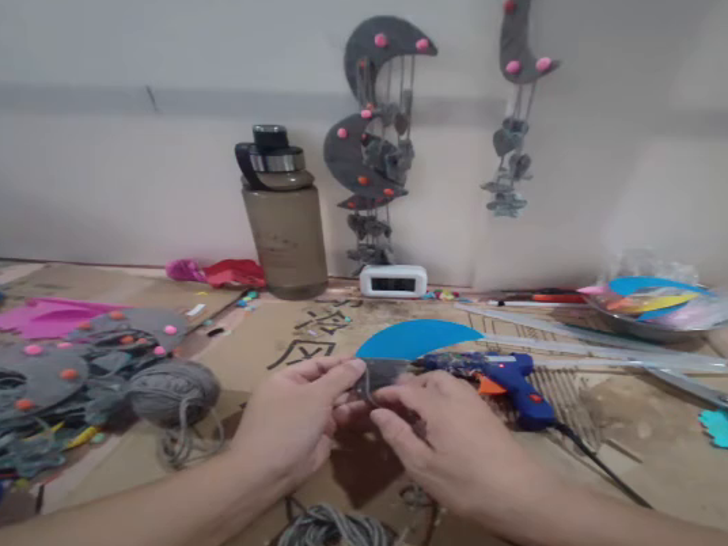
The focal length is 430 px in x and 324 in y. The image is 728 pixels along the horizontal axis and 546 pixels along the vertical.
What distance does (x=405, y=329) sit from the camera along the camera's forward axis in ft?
1.041

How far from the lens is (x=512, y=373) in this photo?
353 millimetres

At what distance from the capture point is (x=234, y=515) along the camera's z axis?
0.719 feet

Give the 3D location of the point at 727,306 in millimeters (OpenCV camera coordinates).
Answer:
(372, 44, 401)

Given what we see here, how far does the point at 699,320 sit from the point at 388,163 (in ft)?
1.223

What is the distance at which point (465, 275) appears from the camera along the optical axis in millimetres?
577

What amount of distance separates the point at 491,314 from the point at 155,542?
41.8 centimetres

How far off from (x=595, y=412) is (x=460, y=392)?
0.520 feet

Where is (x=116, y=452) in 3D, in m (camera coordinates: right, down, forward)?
(-0.179, 0.174, 0.308)

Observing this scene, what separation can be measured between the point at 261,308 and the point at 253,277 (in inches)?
3.29

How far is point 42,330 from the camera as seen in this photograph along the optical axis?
483 mm

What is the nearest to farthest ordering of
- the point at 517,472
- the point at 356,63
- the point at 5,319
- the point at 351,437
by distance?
1. the point at 517,472
2. the point at 351,437
3. the point at 356,63
4. the point at 5,319

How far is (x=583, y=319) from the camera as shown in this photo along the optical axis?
488 millimetres

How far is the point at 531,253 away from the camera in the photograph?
0.533 metres

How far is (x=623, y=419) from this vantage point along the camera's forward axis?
318mm

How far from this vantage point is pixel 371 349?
1.032 ft

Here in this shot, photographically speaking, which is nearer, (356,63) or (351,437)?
(351,437)

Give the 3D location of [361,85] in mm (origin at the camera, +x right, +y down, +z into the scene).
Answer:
(1, -229, 451)

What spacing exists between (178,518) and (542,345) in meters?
0.373

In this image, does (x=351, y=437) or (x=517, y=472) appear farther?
(x=351, y=437)

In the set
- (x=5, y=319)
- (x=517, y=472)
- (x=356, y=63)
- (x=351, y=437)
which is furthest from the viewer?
(x=5, y=319)

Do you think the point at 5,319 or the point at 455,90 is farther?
the point at 5,319

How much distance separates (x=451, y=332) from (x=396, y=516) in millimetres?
166
